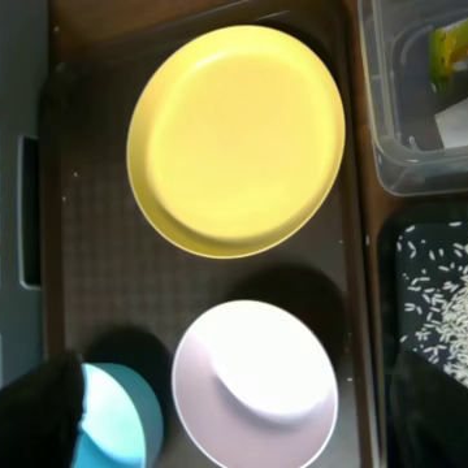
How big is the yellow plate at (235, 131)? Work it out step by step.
Physical size: about 18.5 cm
Opposite edges: (235, 26), (235, 256)
Size in the image = 256 - 26 = 230 px
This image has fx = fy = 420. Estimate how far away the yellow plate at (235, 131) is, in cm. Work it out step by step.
Distance = focal length * physical size / size in the image = 420 * 18.5 / 230 = 33.8 cm
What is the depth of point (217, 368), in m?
0.34
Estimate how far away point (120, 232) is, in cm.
39.2
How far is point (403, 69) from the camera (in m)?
0.30
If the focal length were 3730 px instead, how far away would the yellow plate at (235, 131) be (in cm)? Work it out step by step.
Distance = focal length * physical size / size in the image = 3730 * 18.5 / 230 = 300.0 cm
